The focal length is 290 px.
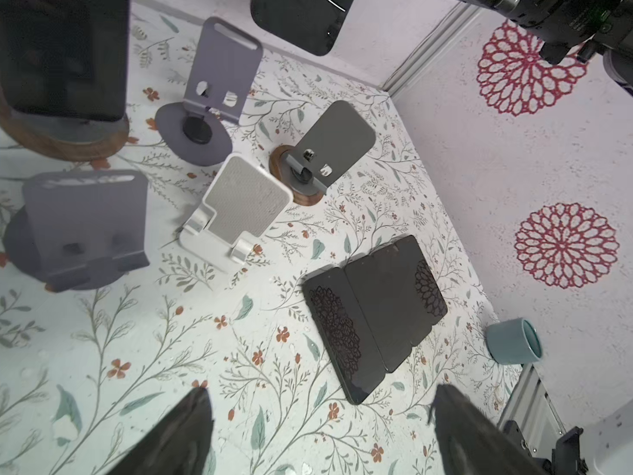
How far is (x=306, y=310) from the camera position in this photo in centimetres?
34.7

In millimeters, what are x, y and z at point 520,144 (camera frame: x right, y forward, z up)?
(455, 625, 194)

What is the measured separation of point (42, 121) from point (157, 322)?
16.8 centimetres

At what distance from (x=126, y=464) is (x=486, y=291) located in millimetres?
802

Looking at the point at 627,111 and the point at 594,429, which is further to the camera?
the point at 627,111

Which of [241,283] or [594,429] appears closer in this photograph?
[241,283]

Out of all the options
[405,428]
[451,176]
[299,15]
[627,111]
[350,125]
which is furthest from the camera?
[451,176]

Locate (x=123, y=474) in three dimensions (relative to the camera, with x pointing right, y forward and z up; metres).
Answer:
(-0.040, 0.062, -0.047)

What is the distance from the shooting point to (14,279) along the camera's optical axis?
8.31 inches

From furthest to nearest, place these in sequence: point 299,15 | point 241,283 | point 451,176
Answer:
point 451,176 > point 241,283 > point 299,15

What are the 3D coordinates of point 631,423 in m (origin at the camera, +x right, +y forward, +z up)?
(0.350, 0.306, -0.192)

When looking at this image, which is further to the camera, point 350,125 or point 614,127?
point 614,127

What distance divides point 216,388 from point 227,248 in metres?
0.12

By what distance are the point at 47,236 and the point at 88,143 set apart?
0.13m

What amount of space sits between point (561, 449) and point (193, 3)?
806 mm

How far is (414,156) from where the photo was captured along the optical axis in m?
0.71

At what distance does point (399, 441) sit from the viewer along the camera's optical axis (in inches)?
13.81

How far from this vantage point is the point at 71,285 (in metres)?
0.20

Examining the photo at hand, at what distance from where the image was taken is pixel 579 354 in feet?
1.95

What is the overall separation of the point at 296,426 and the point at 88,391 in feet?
0.58

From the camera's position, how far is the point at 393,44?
26.94 inches

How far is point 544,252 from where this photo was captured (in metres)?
0.62

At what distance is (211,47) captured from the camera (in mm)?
269
